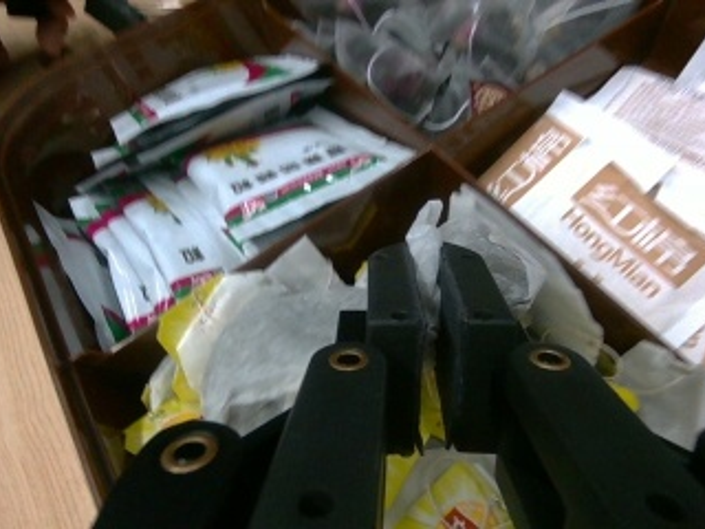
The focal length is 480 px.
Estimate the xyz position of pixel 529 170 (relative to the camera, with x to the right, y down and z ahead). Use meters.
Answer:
(0.064, -0.034, 0.170)

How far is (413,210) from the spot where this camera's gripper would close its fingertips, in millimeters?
62

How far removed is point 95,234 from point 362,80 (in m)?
0.114

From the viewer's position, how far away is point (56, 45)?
0.973 feet

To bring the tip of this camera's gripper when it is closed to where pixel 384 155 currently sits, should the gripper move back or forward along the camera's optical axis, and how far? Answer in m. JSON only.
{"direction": "forward", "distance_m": 0.055}

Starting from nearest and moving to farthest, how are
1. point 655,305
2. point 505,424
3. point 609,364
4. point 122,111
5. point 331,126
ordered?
point 505,424 < point 609,364 < point 655,305 < point 331,126 < point 122,111

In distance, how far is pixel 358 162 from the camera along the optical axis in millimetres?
164

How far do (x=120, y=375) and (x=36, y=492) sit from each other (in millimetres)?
74

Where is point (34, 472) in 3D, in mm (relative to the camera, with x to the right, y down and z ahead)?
(-114, 75, 176)

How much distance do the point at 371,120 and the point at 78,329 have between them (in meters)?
0.121

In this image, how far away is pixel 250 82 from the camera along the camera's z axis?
0.597ft

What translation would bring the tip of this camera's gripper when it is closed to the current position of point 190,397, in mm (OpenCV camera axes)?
(-52, 25, 3)

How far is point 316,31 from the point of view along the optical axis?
21.2 centimetres

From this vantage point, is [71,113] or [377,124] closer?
[377,124]

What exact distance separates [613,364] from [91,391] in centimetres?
12.7

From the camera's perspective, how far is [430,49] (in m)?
0.198

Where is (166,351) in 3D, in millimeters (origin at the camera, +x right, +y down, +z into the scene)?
(-54, 25, 142)

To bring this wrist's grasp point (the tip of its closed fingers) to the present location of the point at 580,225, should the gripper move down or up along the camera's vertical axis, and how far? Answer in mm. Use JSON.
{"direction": "up", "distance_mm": 19}

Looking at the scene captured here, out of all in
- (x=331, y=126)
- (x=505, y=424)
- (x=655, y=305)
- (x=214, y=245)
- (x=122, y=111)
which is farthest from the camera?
(x=122, y=111)

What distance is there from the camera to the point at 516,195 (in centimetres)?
16.9

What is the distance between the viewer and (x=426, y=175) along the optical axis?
16.2 cm

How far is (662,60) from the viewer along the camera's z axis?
0.632 feet

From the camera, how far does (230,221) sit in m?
0.147

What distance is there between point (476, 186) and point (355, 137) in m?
0.060

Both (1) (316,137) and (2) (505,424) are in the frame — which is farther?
(1) (316,137)

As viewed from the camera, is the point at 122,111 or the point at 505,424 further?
the point at 122,111

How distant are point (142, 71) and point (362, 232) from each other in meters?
0.132
